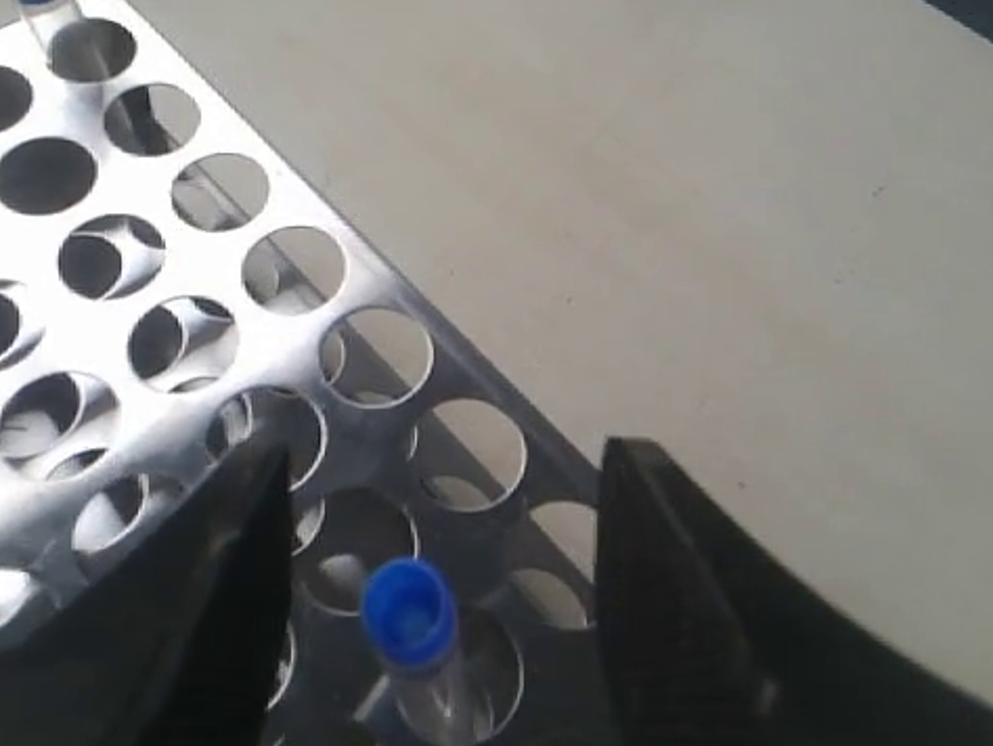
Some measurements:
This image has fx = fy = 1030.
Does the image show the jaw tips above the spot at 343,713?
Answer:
Yes.
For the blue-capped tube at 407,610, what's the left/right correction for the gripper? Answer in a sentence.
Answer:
Seen from the wrist camera, the blue-capped tube at 407,610 is offset from the fingertips by 0.5 centimeters to the left.
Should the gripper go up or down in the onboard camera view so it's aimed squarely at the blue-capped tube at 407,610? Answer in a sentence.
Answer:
Aiming the end effector at the blue-capped tube at 407,610 requires, in the camera image, a move down.
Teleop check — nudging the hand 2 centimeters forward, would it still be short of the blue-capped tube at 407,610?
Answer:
No
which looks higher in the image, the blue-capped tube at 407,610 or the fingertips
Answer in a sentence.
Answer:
In the image, the fingertips appear higher than the blue-capped tube at 407,610.
